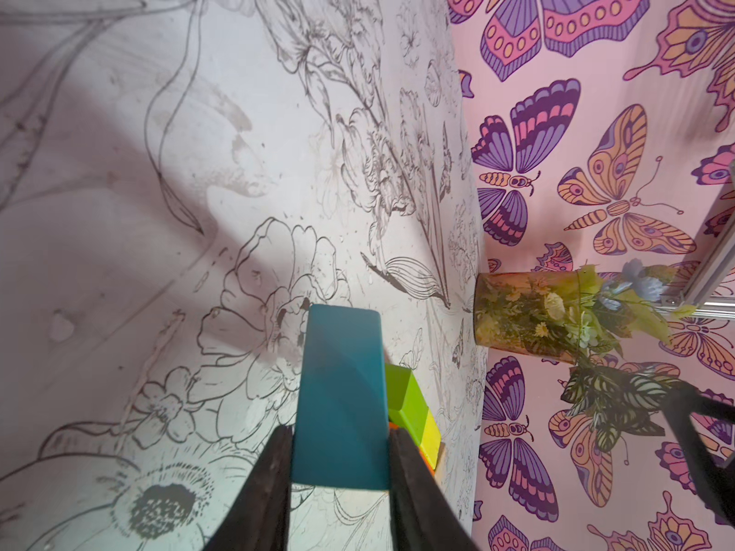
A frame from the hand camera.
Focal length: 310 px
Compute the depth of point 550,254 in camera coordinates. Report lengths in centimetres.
78.5 centimetres.
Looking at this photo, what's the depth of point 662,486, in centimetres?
65.8 centimetres.
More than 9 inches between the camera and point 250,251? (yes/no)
No.
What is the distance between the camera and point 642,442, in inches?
27.5 inches.
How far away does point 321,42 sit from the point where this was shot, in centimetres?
16.6 centimetres.
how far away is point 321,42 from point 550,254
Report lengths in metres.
0.775 metres.
